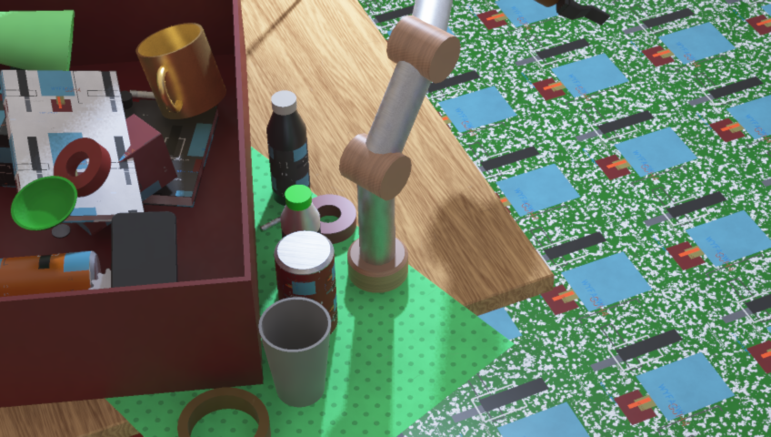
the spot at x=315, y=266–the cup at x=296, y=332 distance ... 0.08m
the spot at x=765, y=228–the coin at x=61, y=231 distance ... 1.42m
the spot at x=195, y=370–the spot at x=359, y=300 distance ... 0.22m
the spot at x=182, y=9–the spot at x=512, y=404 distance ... 0.87m
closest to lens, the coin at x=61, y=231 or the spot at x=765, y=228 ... The coin at x=61, y=231
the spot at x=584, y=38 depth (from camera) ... 3.04m
